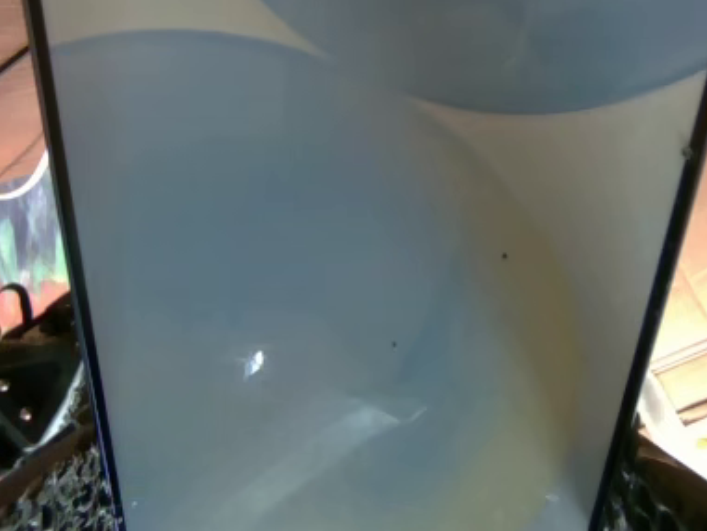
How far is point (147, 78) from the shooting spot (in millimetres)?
67

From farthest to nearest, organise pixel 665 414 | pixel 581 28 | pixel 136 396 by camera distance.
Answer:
pixel 665 414 > pixel 136 396 > pixel 581 28

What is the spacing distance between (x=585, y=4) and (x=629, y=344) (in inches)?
1.70

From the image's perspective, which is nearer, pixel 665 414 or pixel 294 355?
pixel 294 355

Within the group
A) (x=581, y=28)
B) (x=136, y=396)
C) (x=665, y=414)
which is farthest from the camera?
(x=665, y=414)

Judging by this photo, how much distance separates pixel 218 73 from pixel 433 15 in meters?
0.024

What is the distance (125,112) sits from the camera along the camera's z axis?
0.068 m

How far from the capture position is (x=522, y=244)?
0.241 feet

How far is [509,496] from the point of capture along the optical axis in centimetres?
8.9

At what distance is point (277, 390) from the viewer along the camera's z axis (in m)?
0.082

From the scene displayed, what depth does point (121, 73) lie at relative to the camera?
67 mm

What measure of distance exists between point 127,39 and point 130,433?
5.3 cm

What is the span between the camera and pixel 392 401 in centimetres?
8.3

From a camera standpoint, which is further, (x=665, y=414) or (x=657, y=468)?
(x=665, y=414)

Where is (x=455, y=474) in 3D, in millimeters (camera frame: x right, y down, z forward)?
(15, 30, 88)

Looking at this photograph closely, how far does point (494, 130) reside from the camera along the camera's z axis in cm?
6.8

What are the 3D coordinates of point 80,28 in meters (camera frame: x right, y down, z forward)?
(-0.030, -0.026, 0.065)

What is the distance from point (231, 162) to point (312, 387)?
32 mm

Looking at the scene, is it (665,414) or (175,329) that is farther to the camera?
(665,414)

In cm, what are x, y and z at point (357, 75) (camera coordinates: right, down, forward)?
(0.0, -2.1, 6.6)

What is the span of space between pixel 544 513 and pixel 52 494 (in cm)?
6.7

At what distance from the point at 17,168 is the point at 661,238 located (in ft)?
2.367

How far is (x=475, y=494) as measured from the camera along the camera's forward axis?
89 millimetres
